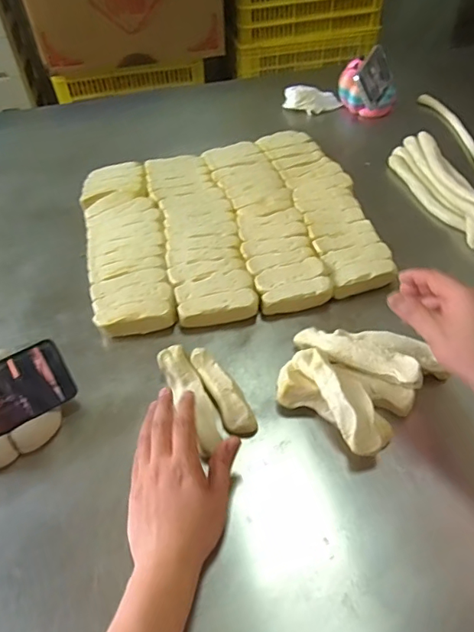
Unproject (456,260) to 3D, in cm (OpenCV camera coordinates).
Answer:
(34.4, -8.6, 76.2)

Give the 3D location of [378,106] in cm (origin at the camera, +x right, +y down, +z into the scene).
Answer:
(28.7, -42.4, 98.3)

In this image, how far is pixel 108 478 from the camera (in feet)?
1.760

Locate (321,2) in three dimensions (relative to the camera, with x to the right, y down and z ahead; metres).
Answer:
(0.332, -1.231, 1.903)

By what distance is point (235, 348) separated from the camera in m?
0.651

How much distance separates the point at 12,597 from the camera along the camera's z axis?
0.476 metres

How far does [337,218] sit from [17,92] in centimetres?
192.9

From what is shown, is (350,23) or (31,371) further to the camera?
(350,23)

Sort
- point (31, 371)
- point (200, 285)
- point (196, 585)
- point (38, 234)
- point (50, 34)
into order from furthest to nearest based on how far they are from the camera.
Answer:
point (50, 34) → point (38, 234) → point (200, 285) → point (31, 371) → point (196, 585)

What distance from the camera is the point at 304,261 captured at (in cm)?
68.2

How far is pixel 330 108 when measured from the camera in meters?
1.021

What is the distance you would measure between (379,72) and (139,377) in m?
0.797

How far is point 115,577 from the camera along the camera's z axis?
1.567 feet

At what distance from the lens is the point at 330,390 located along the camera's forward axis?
1.765ft

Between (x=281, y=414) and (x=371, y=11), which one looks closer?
(x=281, y=414)

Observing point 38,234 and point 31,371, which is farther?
point 38,234

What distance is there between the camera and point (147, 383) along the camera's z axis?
2.030 ft

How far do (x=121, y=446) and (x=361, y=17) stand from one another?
202.5 cm

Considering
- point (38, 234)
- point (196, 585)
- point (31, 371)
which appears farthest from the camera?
point (38, 234)

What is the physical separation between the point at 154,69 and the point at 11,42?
599 millimetres

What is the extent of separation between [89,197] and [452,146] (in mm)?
667

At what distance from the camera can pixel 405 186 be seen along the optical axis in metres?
0.852

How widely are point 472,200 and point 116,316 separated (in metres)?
0.573
